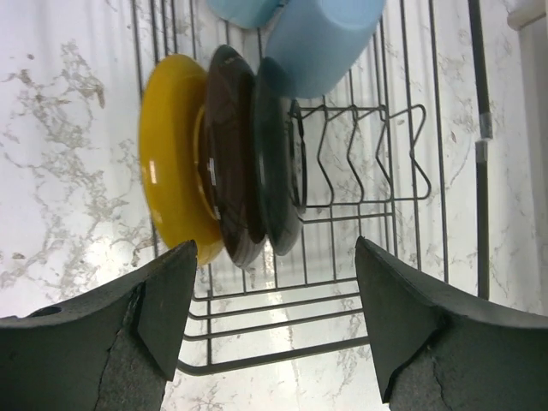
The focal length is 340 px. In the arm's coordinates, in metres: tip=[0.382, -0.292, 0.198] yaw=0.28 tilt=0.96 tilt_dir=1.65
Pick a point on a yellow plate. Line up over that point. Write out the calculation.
Yellow plate: pixel (174, 98)
Where the gripper would land: (251, 242)
Offset right in the picture: about -0.045 m
Offset up in the picture: about 0.083 m
Picture right, in the arm's axes = (cos(yaw), sin(yaw)) = (cos(0.28), sin(0.28)) = (0.961, 0.276)
Picture up, in the arm's axes = (-sin(yaw), cos(yaw)) = (-0.276, 0.961)
Move = offset right * picture right + offset up * picture up = -0.045 * (0.961, 0.276) + 0.083 * (-0.276, 0.961) = (-0.066, 0.067) m
New position = tip + move = (0.382, -0.292) + (-0.066, 0.067) = (0.316, -0.225) m
Distance to move = sqrt((-0.066)^2 + 0.067^2) = 0.094 m
Lined up to begin with (within 0.02 m)? 0.094 >= 0.02, so no
